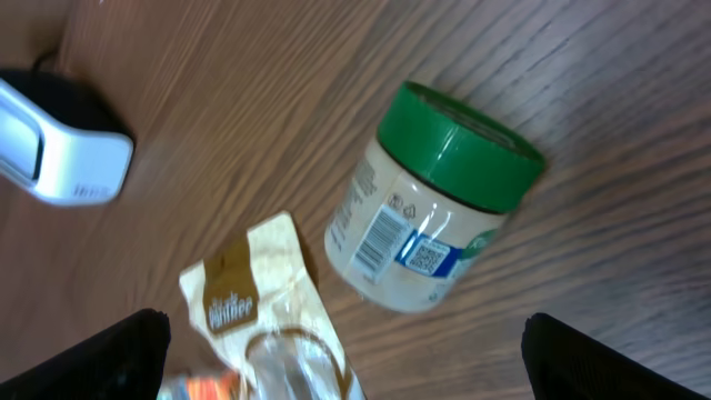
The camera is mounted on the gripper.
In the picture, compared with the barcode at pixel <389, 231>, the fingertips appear lower.
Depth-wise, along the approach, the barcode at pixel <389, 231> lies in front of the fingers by 5.1 cm.
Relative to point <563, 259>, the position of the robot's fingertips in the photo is lower.
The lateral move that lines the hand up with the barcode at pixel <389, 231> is 1.4 cm to the right.
